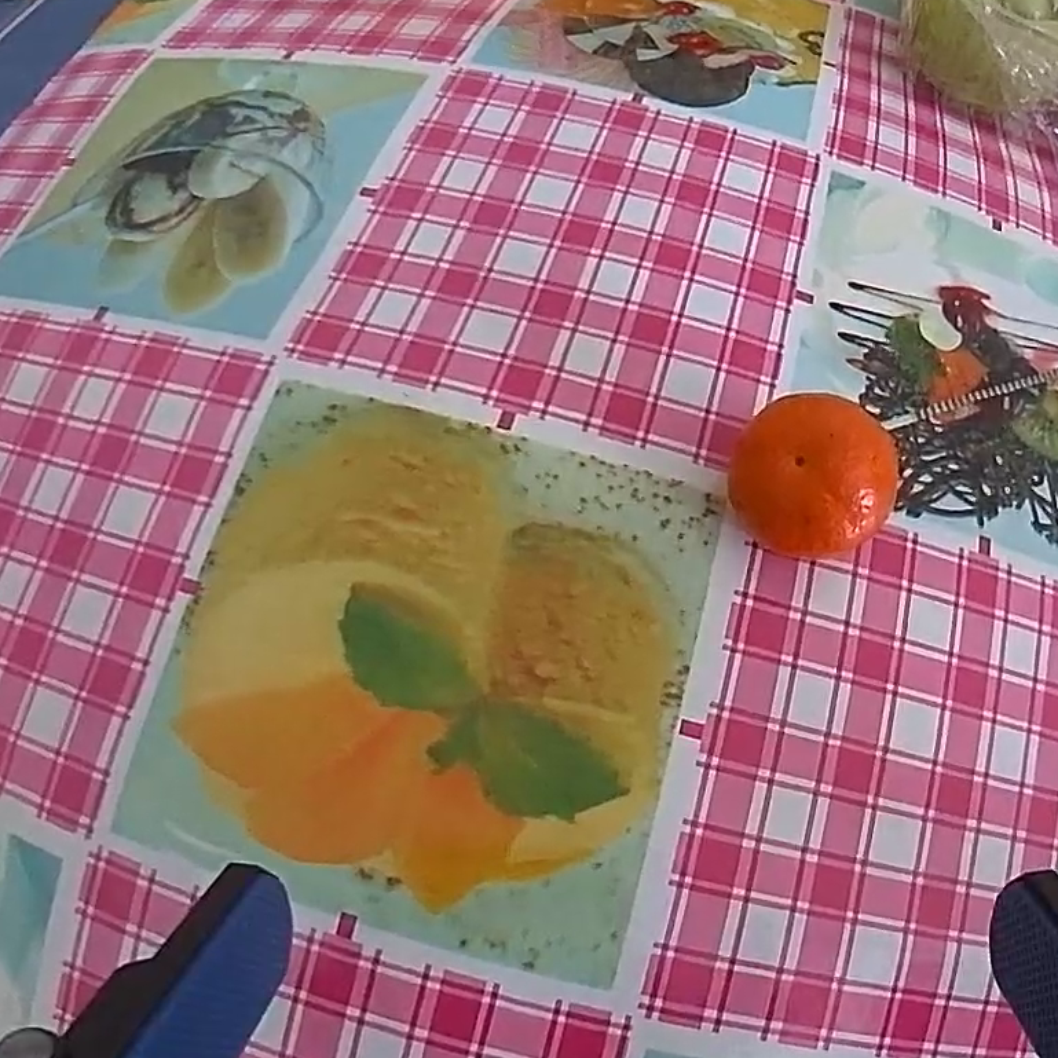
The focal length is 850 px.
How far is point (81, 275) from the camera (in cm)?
19.4
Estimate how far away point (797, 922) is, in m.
0.171
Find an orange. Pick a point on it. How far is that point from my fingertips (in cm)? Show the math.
Where the fingertips would meet: at (632, 843), depth ≈ 13.1 cm
Orange: at (813, 478), depth ≈ 17.2 cm
Ahead = object depth − fingertip depth = 17.2 − 13.1 = 4.1 cm
Right of the fingertips ≈ 3.8 cm
Down from the fingertips ≈ -6.5 cm
Distance = √(ahead² + right² + down²) = √(4.1² + 3.8² + (-6.5)²) = 8.6 cm
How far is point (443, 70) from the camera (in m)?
0.231
